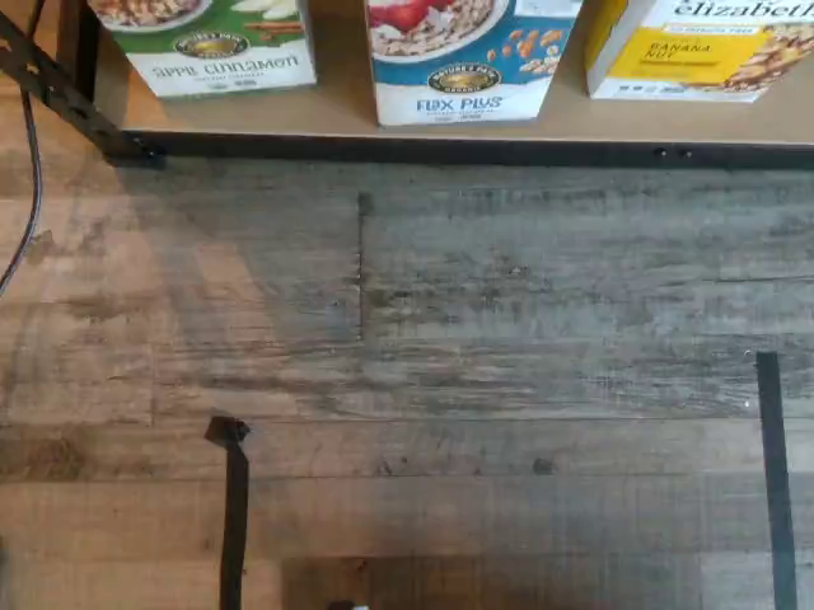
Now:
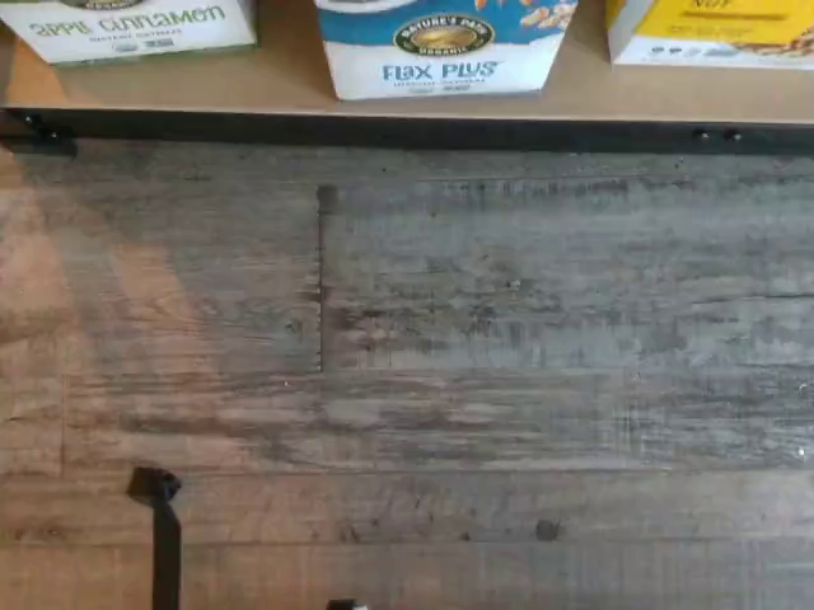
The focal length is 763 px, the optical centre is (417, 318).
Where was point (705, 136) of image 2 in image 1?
[664, 154]
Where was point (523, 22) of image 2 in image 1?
[521, 69]
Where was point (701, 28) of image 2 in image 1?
[655, 72]
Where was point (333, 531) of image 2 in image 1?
[371, 467]
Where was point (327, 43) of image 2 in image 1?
[376, 84]
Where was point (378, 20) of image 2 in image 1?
[416, 68]
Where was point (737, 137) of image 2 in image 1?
[688, 155]
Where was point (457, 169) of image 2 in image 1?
[469, 180]
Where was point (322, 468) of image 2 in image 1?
[362, 417]
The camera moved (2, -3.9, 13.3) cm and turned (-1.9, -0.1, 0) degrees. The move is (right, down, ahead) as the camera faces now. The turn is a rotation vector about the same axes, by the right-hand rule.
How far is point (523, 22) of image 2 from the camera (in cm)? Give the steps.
In image 1: (521, 69)
Lens distortion: small
Without the rotation = (521, 69) rotated by (1.9, 0.1, 0) degrees = (524, 41)
Shift in y = 41 - 22 = 19 px
Pixels from centre = 41 - 318 = -277 px
Depth = (focal length * move down - pixels from centre * move ahead) / shift = (763 * (-3.9) - (-277) * 13.3) / 19 = (-2975.7 - (-3684.1)) / 19 = 708.4 / 19 = 37.3 cm
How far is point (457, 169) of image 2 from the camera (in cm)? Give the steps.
In image 1: (469, 180)
Lens distortion: small
Without the rotation = (469, 180) rotated by (1.9, 0.1, 0) degrees = (471, 154)
Shift in y = 154 - 169 = -15 px
Pixels from centre = 154 - 318 = -164 px
Depth = (focal length * move down - pixels from centre * move ahead) / shift = (763 * (-3.9) - (-164) * 13.3) / (-15) = (-2975.7 - (-2181.2)) / (-15) = -794.5 / (-15) = 53.0 cm
